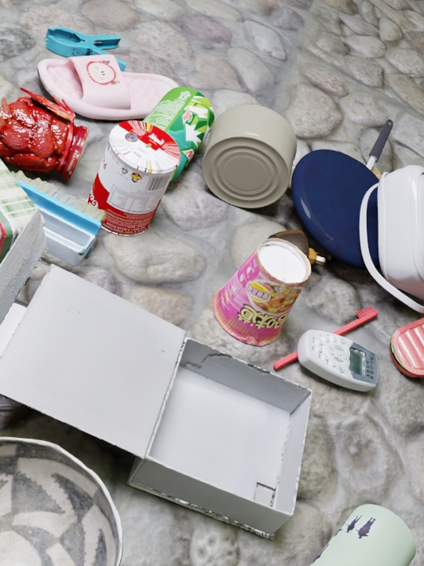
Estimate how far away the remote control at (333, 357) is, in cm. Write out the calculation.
Edge pixels: (297, 343), (378, 376)
Physical size across the view ≈ 11.0 cm
Size in pixels = √((378 - 297)² + (376 - 343)²) = 87 px
Focal length ≈ 720 px
Distance = focal length · physical size / size in pixels = 720 · 11.0 / 87 = 91.0 cm
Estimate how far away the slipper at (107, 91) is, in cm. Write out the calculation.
Edge pixels: (42, 85), (178, 85)
Physical size across the view ≈ 19.8 cm
Size in pixels = 178 - 42 = 136 px
Distance = focal length · physical size / size in pixels = 720 · 19.8 / 136 = 104.8 cm
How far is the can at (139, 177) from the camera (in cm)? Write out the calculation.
Edge pixels: (153, 124), (116, 234)
Physical size across the view ≈ 14.3 cm
Size in pixels = √((153 - 116)² + (234 - 124)²) = 116 px
Distance = focal length · physical size / size in pixels = 720 · 14.3 / 116 = 88.8 cm
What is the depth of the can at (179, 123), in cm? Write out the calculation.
Edge pixels: (185, 86), (172, 180)
Physical size across the view ≈ 13.2 cm
Size in pixels = √((185 - 172)² + (180 - 86)²) = 95 px
Distance = focal length · physical size / size in pixels = 720 · 13.2 / 95 = 100.0 cm
